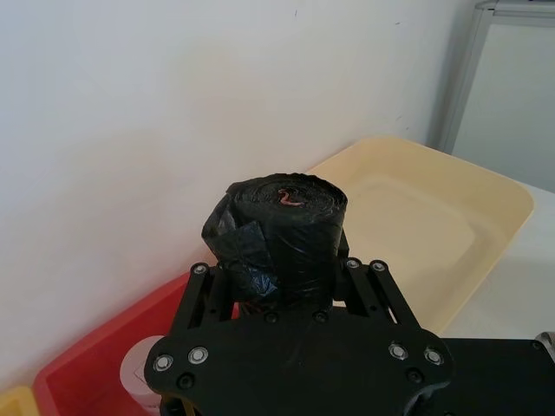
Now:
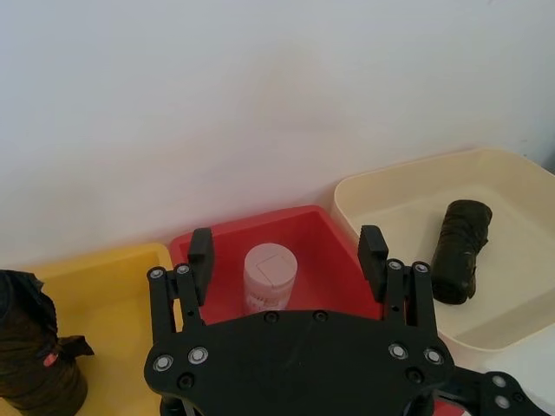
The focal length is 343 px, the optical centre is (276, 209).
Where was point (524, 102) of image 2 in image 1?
[380, 87]
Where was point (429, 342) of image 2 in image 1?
on the gripper
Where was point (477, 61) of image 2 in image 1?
[315, 67]
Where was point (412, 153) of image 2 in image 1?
[289, 172]
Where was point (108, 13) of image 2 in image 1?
out of view
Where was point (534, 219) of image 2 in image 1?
[427, 191]
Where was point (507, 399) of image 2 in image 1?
on the gripper
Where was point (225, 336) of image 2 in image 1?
on the gripper
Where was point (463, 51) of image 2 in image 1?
[295, 63]
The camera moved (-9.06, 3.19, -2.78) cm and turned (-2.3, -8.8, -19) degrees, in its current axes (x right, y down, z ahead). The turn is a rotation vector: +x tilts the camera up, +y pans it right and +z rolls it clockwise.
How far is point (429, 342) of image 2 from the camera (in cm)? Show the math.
Match in image 1: it moves with the camera, so can't triangulate
Depth by eye ≈ 10.6 cm
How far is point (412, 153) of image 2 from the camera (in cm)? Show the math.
Match in image 1: (289, 172)
Lens distortion: small
With the camera's turn undone = (289, 172) rotated by (2.3, 8.8, 19) degrees = (356, 173)
Disparity in x = 356 - 412 = -56 px
Pixels from centre = 356 - 276 = 80 px
Depth = (focal length × move right - pixels from centre × move ahead) / disparity = (343 × (-9.06) - 80 × (-2.78)) / (-56) = (-3107.58 - (-222.4)) / (-56) = -2885.18 / (-56) = 51.5 cm
